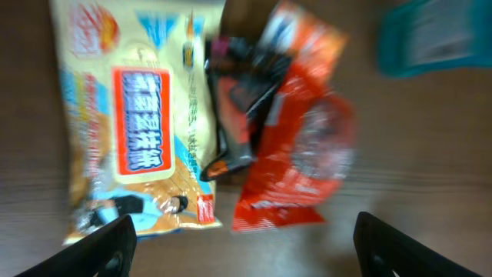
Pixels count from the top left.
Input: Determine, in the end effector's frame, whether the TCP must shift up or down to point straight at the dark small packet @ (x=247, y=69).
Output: up
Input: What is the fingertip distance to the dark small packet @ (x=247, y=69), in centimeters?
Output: 16.4 centimeters
